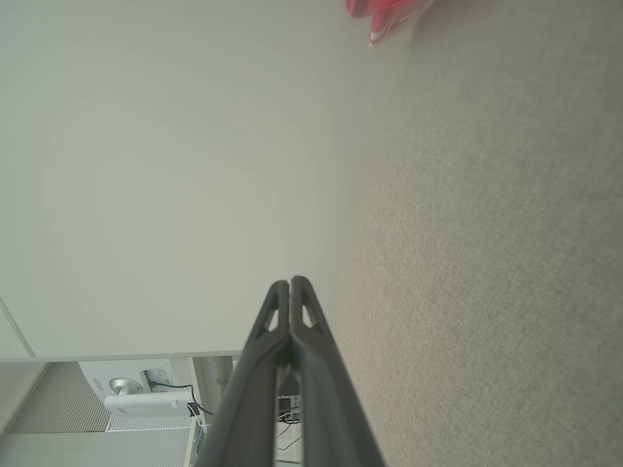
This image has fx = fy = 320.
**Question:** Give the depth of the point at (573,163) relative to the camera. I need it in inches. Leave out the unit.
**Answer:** 5.4

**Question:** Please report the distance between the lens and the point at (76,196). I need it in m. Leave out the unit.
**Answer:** 0.724

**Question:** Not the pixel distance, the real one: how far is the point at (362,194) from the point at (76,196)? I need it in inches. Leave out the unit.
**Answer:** 27.6

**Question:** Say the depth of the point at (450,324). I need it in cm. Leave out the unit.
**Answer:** 20.8

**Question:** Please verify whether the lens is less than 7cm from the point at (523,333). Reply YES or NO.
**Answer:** NO.

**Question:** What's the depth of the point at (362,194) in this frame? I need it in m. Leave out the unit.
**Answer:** 0.394

